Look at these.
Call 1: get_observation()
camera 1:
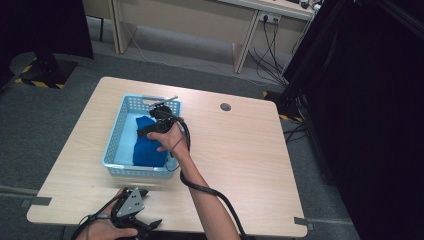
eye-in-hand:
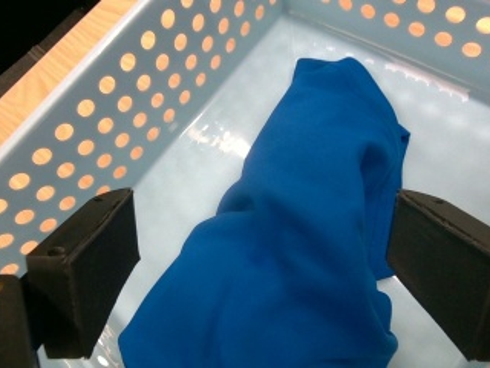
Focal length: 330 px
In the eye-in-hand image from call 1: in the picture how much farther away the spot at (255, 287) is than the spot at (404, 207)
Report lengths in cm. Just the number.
4.9
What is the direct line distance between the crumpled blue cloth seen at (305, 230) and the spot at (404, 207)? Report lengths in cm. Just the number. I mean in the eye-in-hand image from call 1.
4.1
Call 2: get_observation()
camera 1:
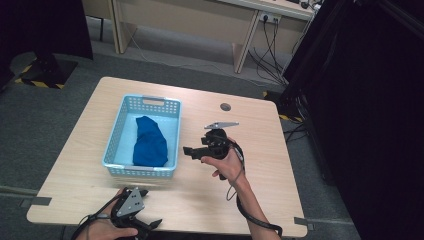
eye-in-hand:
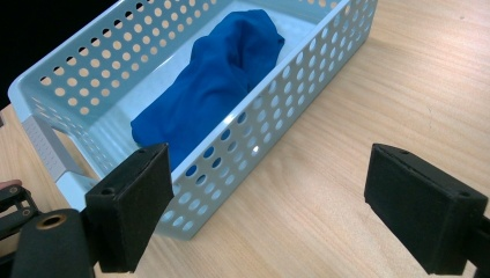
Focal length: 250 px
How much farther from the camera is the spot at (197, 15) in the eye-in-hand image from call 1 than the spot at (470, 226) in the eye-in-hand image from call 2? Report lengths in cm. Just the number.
11.5
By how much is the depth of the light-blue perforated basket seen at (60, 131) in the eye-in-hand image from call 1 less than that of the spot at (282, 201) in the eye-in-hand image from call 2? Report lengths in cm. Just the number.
4.7
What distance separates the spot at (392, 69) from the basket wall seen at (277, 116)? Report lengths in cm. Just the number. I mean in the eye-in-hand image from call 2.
12.8
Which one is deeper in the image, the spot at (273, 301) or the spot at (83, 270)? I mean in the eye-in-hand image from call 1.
spot at (273, 301)
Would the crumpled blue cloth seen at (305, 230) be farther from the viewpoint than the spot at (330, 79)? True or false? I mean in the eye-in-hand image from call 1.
False.
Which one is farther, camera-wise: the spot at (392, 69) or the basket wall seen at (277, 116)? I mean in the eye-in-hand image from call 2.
spot at (392, 69)
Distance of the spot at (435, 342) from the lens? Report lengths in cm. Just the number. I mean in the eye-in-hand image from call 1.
15.6
